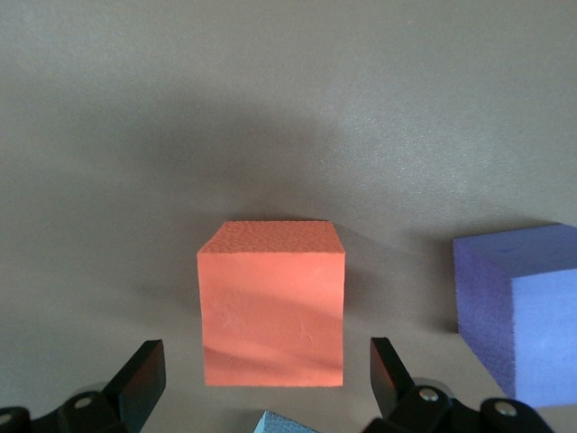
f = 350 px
In the end effector's own frame, reaching the orange block located at (271, 308) takes a move of 3 mm right, 28 mm up and 26 mm back.
